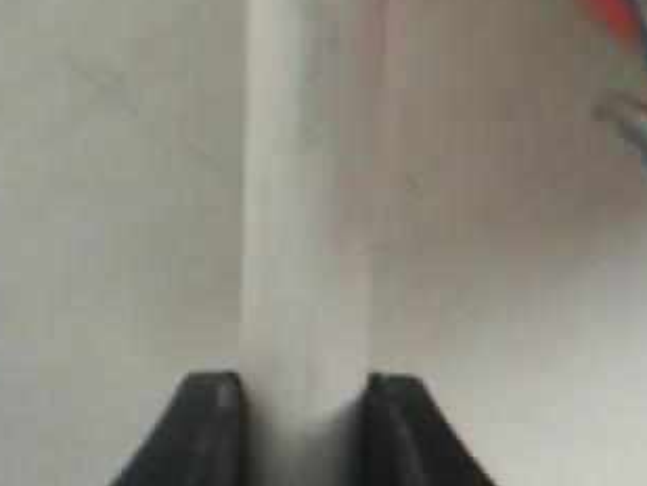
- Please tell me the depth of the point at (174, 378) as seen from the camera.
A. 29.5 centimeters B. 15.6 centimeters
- B
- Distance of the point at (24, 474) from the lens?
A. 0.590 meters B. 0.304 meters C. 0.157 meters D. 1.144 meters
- C
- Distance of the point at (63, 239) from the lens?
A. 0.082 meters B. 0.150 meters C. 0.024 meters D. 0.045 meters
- B
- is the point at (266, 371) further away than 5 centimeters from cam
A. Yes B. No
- A
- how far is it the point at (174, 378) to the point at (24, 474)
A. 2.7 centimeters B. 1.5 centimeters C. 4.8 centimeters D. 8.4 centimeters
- A
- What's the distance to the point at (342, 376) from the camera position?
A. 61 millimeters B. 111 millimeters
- B
